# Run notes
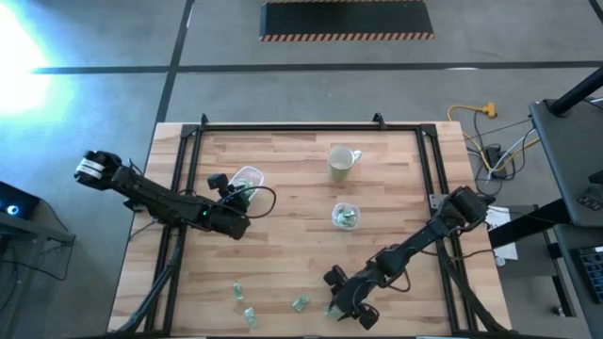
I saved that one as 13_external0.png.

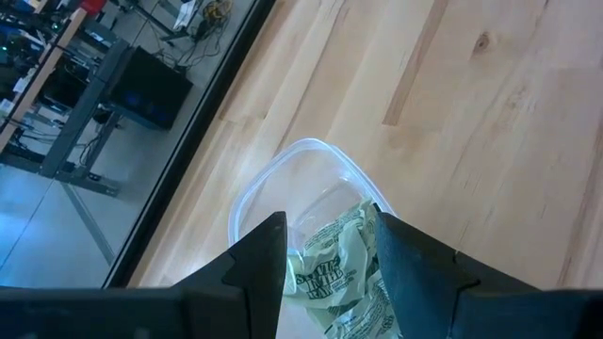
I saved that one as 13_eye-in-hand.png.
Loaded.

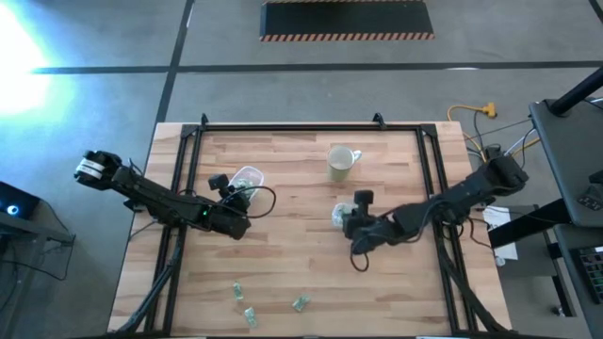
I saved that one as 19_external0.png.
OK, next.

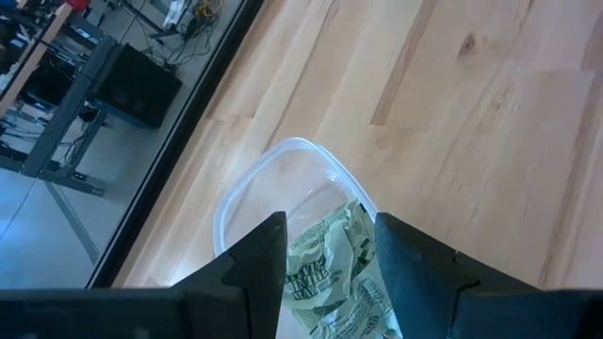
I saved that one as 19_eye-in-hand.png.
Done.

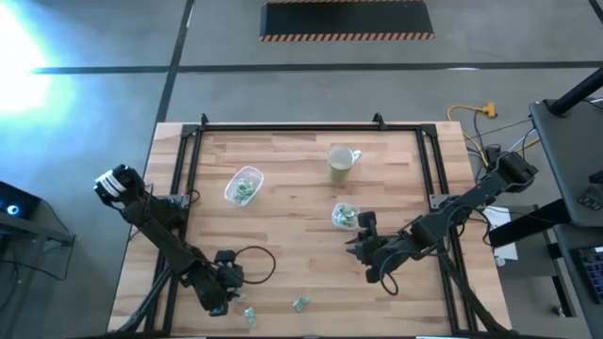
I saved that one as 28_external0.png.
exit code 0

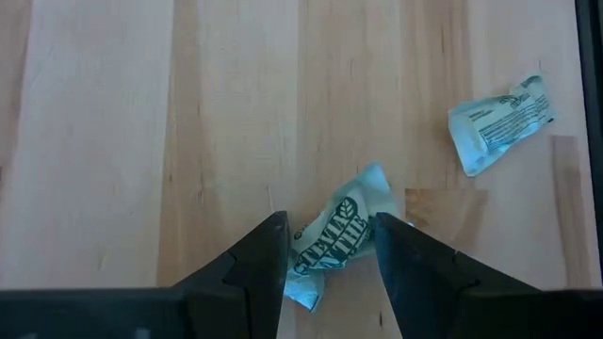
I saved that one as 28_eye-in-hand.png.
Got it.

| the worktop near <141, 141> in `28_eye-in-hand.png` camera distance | 3.8 inches |
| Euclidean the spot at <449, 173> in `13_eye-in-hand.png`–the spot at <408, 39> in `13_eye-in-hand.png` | 4.6 inches |
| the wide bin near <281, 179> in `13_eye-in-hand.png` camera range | 10.2 inches |
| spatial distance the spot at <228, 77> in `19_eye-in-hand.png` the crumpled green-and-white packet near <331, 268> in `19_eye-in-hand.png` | 11.2 inches |
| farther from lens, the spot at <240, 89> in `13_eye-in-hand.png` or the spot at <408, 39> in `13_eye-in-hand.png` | the spot at <240, 89> in `13_eye-in-hand.png` |
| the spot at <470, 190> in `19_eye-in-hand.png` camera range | 6.5 inches |
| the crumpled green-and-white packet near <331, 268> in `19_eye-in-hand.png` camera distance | 5.8 inches |
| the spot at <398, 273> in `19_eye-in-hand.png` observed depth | 3.3 inches |
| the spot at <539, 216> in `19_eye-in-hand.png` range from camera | 5.6 inches |
